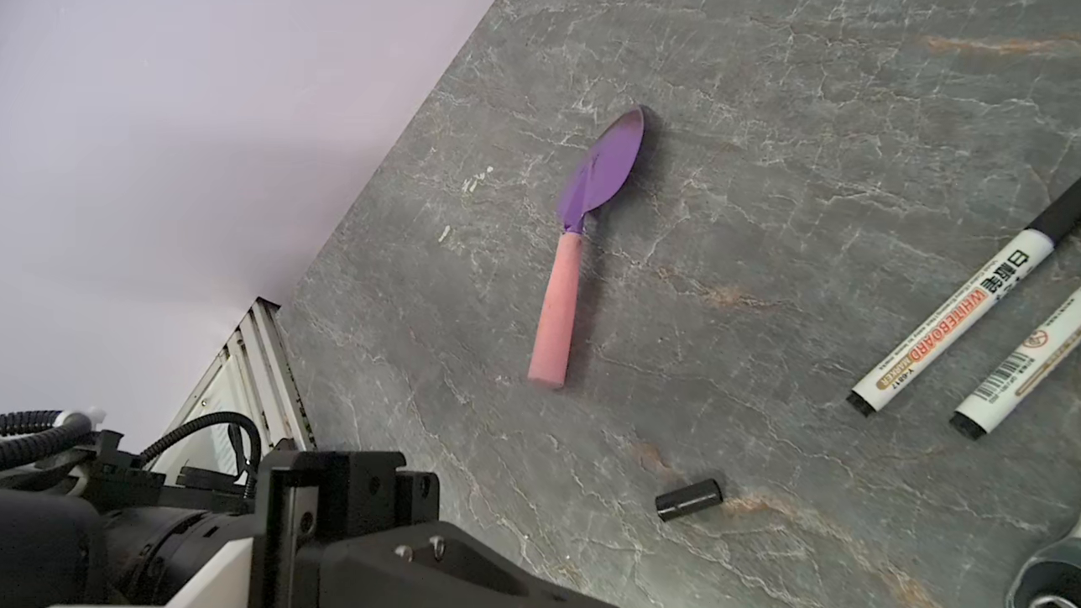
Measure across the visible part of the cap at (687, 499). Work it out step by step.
Actual size: about 3.7 cm
Edges: (655, 510), (722, 488)
Apparent size = sqrt((722 - 655)^2 + (510 - 488)^2) = 71 px
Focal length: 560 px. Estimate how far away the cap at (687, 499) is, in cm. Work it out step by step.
Depth = focal length * actual size / apparent size = 560 * 3.7 / 71 = 29.2 cm
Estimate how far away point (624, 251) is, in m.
0.393
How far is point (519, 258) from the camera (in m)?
0.454
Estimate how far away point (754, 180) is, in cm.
34.9
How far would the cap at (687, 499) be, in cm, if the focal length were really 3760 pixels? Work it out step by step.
Depth = focal length * actual size / apparent size = 3760 * 3.7 / 71 = 195.9 cm
